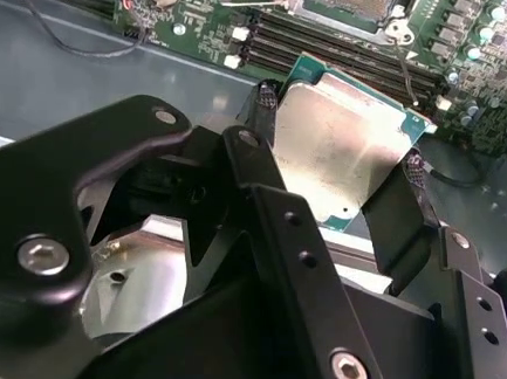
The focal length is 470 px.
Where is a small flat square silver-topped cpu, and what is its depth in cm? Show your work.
Position in the image: (333, 151)
Opposite edges: (282, 102), (381, 182)
Apparent size = √((381 - 282)² + (182 - 102)²) = 127 px
Real size ≈ 4.2 cm
Distance = focal length × real size / apparent size = 470 × 4.2 / 127 = 15.5 cm
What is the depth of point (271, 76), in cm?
32.8
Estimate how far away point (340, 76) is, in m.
0.15
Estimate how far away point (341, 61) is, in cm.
31.9
